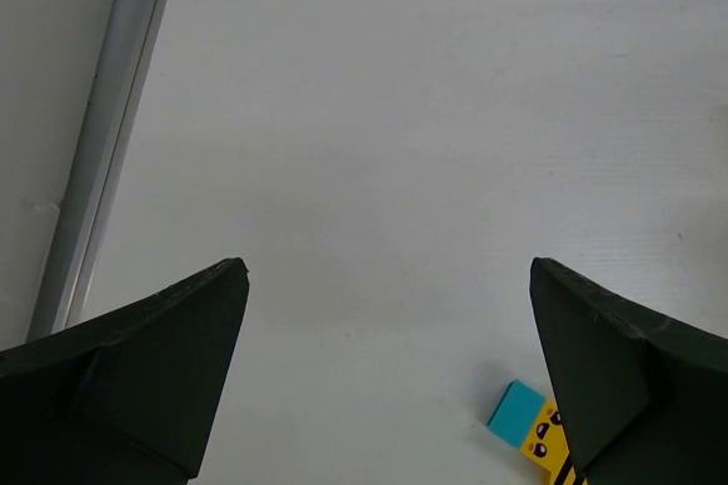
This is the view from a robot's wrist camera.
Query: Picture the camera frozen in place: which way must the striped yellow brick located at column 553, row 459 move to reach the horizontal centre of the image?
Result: Left.
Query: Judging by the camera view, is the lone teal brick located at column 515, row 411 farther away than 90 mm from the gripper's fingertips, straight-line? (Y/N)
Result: Y.
